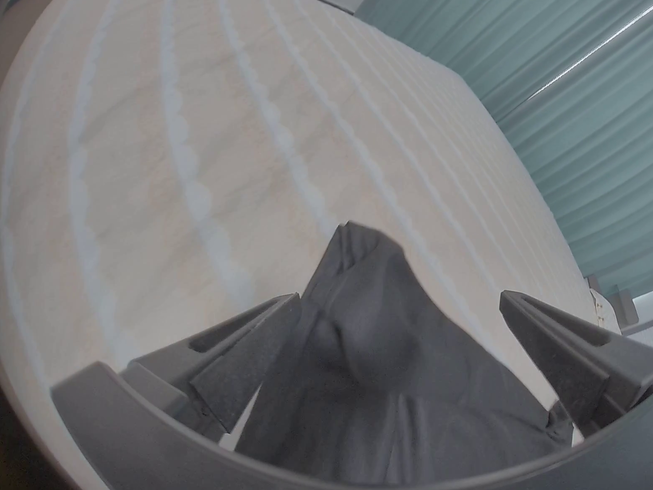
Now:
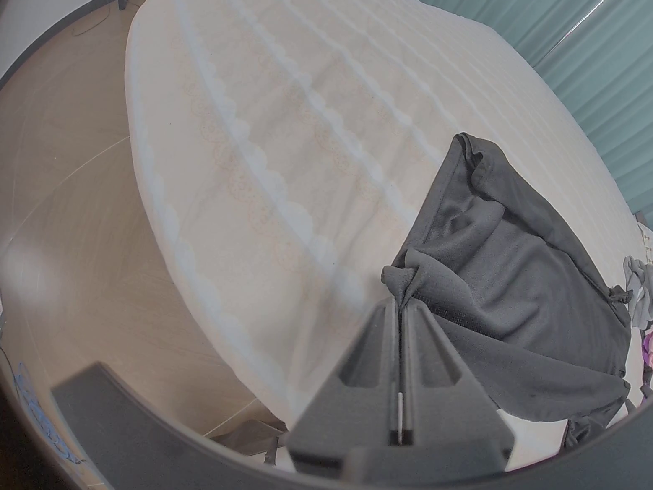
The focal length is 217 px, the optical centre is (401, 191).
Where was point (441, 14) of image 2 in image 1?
[399, 48]
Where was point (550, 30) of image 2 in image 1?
[520, 86]
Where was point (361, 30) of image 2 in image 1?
[237, 43]
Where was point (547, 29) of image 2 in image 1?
[517, 85]
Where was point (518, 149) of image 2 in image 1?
[442, 246]
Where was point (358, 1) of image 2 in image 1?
[277, 9]
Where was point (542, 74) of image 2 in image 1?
[505, 129]
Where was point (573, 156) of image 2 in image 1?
[526, 232]
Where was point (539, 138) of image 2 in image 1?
[484, 217]
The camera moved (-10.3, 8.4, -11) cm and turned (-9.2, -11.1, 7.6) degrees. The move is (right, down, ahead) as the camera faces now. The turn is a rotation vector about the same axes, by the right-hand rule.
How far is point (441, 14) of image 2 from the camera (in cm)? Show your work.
Same point in image 1: (399, 48)
Lens distortion: too large to triangulate
Depth ≈ 60.3 cm
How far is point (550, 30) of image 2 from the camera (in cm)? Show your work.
Same point in image 1: (520, 86)
Lens distortion: too large to triangulate
Depth ≈ 102.8 cm
